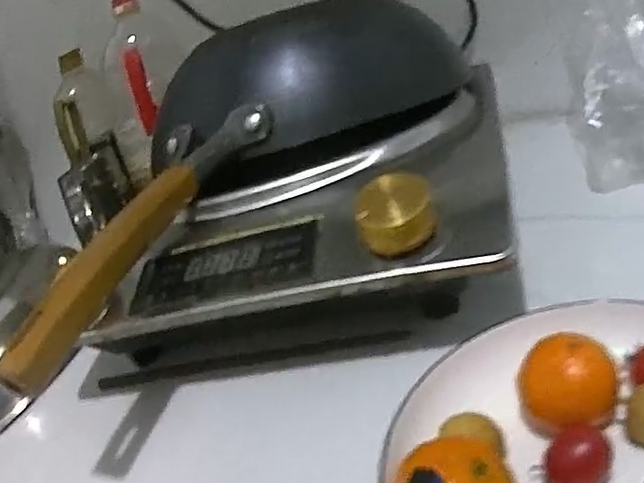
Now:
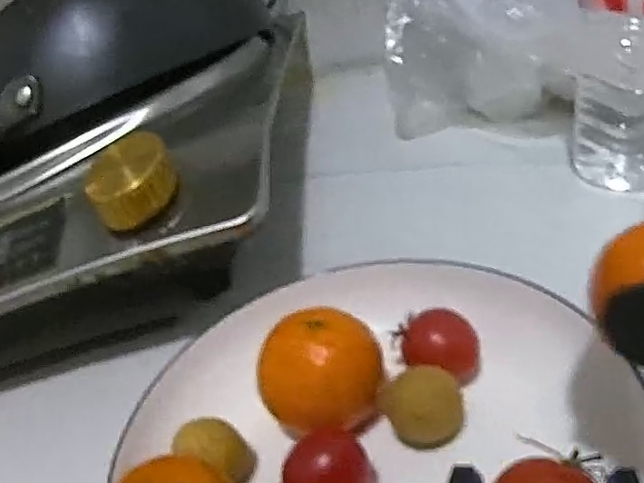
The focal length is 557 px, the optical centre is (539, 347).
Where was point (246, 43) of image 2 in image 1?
[456, 96]
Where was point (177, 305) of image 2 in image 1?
[409, 321]
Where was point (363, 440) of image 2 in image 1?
[606, 437]
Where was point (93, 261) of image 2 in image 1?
[356, 276]
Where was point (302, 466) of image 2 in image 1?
[563, 452]
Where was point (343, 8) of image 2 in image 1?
[524, 62]
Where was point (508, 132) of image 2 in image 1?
out of view
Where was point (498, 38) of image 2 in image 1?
out of view
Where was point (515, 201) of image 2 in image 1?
out of view
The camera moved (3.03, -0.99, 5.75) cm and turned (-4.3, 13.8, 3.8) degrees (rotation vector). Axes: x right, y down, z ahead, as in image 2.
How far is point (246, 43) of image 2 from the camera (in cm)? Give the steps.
Match in image 1: (456, 96)
Lens distortion: too large to triangulate
Depth ≈ 30.6 cm
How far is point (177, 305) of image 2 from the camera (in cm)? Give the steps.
Match in image 1: (409, 321)
Lens distortion: too large to triangulate
Depth ≈ 23.6 cm
